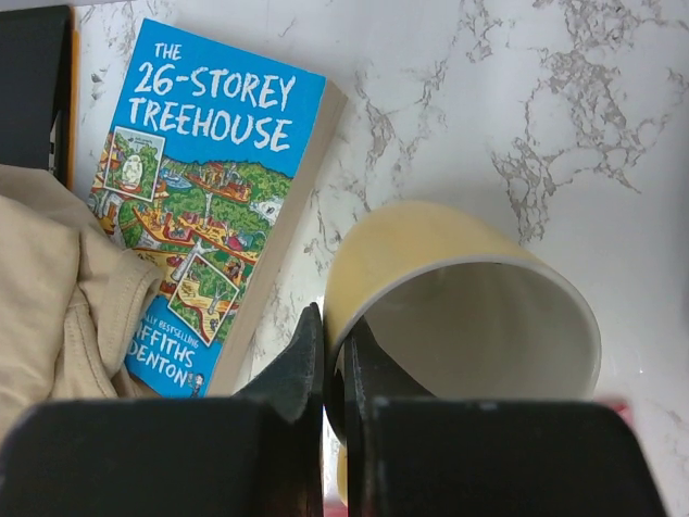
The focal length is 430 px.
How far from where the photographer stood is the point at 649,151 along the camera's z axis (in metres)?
0.195

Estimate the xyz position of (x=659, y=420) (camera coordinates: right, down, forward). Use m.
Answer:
(0.148, 0.076, 0.198)

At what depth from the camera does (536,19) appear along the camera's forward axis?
0.676 ft

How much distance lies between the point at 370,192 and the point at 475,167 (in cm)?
5.6

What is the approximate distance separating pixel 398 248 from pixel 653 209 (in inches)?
5.67

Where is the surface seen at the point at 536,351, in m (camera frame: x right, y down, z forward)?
(0.067, 0.032, 0.148)

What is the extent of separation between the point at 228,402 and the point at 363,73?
228 mm

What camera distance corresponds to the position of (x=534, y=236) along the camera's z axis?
211mm

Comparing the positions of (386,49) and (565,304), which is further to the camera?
(386,49)

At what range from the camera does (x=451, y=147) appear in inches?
8.66

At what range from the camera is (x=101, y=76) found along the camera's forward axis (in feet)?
0.927

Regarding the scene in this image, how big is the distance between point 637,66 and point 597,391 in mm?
154

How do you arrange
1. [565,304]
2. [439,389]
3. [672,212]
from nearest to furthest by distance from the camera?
[565,304] → [439,389] → [672,212]

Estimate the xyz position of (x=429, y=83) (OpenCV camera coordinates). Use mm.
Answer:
(45, -92, 222)

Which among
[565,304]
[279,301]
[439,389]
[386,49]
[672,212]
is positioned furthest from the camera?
[279,301]

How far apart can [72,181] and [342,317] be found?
0.268 meters

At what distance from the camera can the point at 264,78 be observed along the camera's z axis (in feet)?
0.714

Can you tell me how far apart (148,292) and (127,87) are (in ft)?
0.402

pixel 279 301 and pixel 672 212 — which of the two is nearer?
pixel 672 212

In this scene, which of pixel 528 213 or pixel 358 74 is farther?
pixel 358 74

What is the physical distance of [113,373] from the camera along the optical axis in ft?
0.795

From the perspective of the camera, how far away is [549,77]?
0.674 ft

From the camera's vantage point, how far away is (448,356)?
0.572 feet
